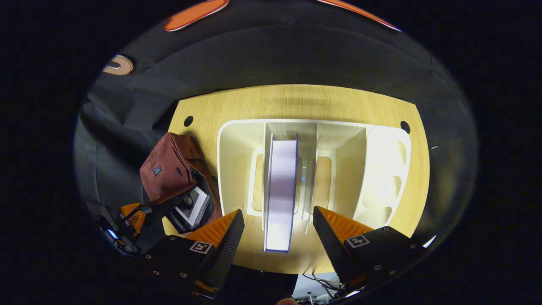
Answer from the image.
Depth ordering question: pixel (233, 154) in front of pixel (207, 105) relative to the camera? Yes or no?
yes
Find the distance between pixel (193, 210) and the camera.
The camera sees pixel (193, 210) at a depth of 0.356 m.
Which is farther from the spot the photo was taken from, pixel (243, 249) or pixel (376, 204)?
Of pixel (243, 249) and pixel (376, 204), the one sitting further away is pixel (243, 249).
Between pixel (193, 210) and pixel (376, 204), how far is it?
The distance from pixel (376, 204) to pixel (193, 210) is 0.485 m.
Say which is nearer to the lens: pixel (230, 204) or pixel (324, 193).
Between pixel (230, 204) and pixel (324, 193), the one that comes first in depth is pixel (230, 204).
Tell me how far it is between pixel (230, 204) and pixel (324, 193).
A string stretched from pixel (230, 204) to pixel (324, 193) would measure 0.238 m.
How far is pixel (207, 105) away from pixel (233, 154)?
Pixel (207, 105) and pixel (233, 154) are 0.346 m apart.
